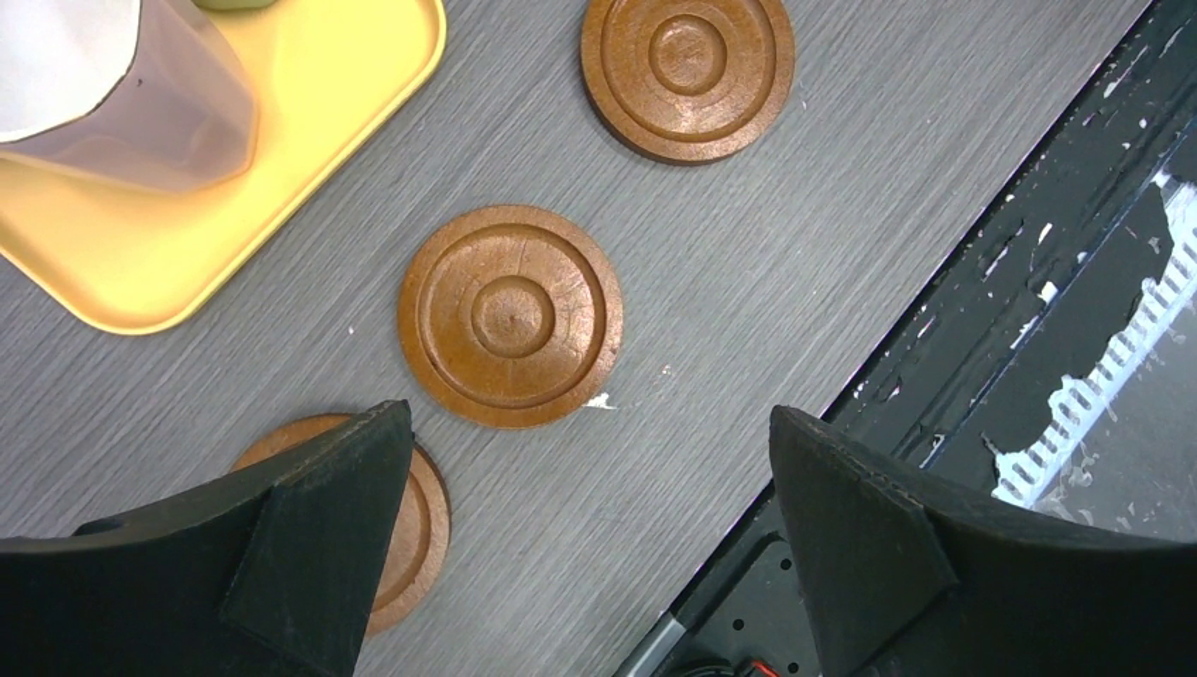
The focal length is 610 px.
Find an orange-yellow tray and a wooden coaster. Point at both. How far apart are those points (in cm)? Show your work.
Orange-yellow tray: pixel (130, 254), depth ~ 28.2 cm
Wooden coaster: pixel (508, 295), depth ~ 30.3 cm
Gap across the image ~ 17.5 cm
Depth gap = 30.3 - 28.2 = 2.1 cm
Total distance = sqrt(gap across the image**2 + depth gap**2) = sqrt(17.5**2 + 2.1**2) = 17.6 cm
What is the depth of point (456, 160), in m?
0.30
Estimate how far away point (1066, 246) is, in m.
0.35
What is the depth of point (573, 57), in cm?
30.8
